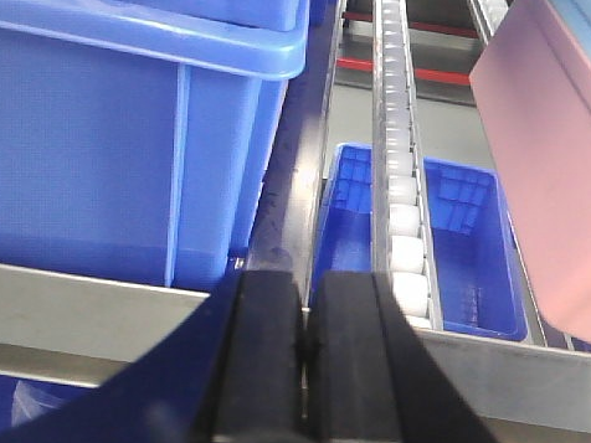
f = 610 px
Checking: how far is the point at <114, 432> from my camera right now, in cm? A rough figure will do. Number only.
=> 7
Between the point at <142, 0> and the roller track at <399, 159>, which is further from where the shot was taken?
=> roller track at <399, 159>
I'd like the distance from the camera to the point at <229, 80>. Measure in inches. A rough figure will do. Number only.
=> 11
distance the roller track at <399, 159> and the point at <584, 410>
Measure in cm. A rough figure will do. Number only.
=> 21
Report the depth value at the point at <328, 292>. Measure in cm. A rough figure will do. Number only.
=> 11
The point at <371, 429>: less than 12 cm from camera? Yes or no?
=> Yes.
